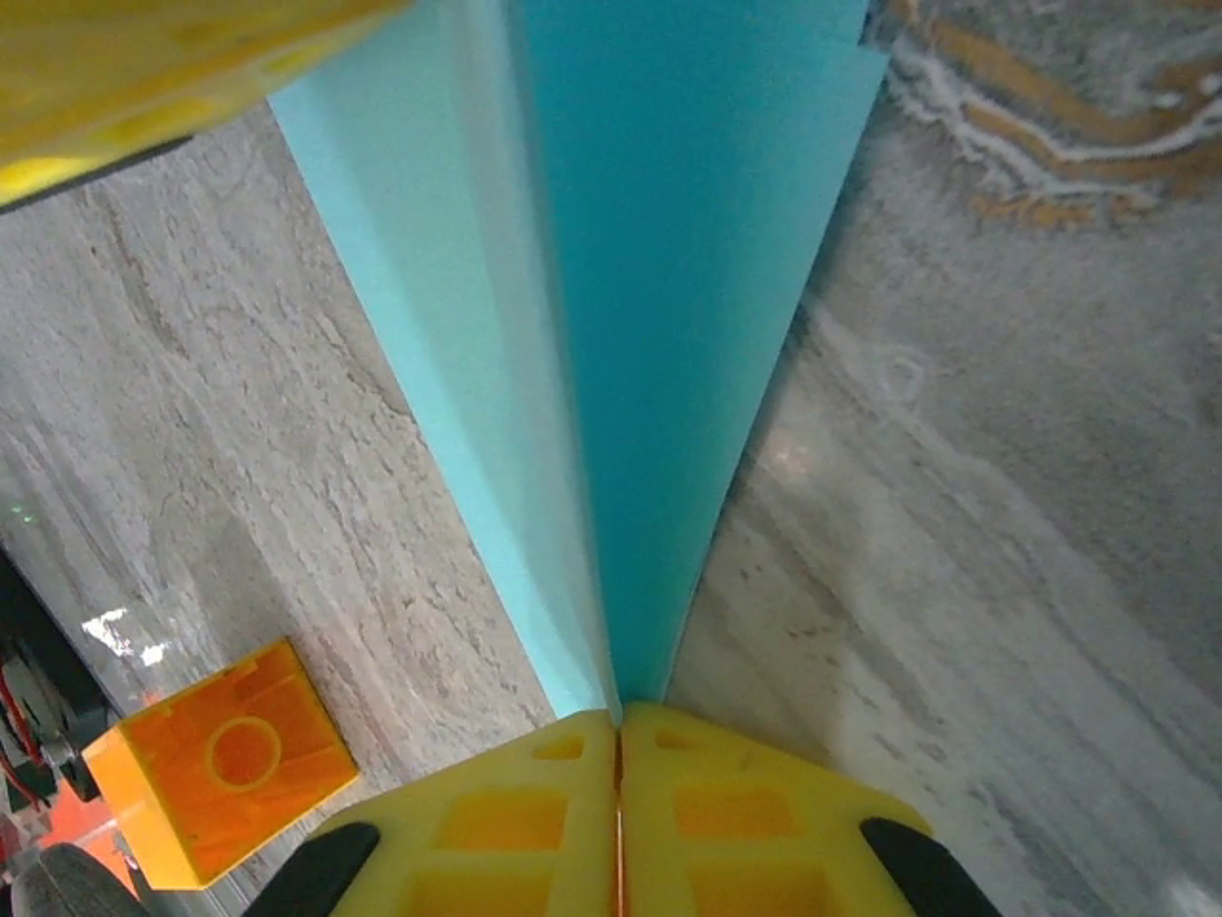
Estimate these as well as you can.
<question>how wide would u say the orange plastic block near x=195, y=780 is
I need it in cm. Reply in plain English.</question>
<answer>The span of the orange plastic block near x=195, y=780 from edge to edge is 3.0 cm.</answer>
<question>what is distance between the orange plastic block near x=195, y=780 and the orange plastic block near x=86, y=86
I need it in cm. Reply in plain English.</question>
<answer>The segment joining the orange plastic block near x=195, y=780 and the orange plastic block near x=86, y=86 has a length of 12.6 cm.</answer>
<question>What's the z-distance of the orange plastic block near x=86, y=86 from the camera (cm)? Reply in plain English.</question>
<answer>The camera sees the orange plastic block near x=86, y=86 at a depth of 4.0 cm.</answer>
